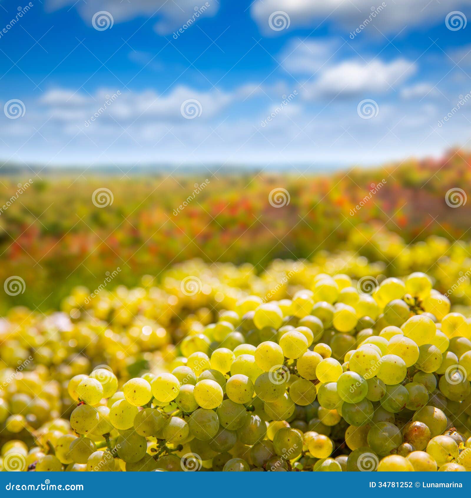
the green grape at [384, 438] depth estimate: 0.23 meters
